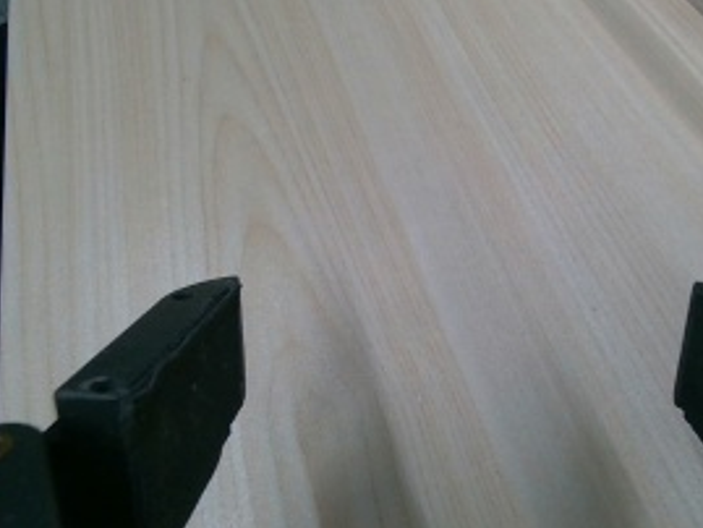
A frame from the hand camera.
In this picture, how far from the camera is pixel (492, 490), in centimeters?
approx. 11.6 cm
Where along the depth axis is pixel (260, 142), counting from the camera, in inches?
approx. 6.9 in
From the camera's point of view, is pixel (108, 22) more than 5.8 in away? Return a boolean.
true
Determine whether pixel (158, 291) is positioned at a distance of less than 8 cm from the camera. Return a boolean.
false
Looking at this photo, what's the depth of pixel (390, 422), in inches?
approx. 5.0 in
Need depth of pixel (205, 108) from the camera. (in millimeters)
approx. 185 mm
